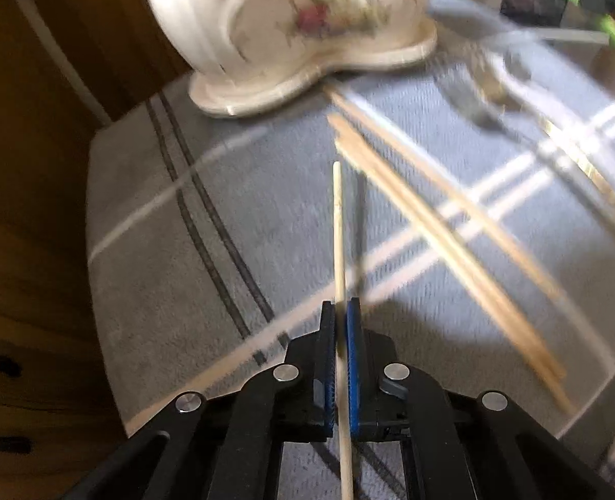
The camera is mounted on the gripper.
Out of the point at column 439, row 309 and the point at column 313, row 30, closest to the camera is the point at column 439, row 309.
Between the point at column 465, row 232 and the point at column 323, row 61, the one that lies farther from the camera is the point at column 323, row 61.
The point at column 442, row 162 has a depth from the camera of 159 millimeters.
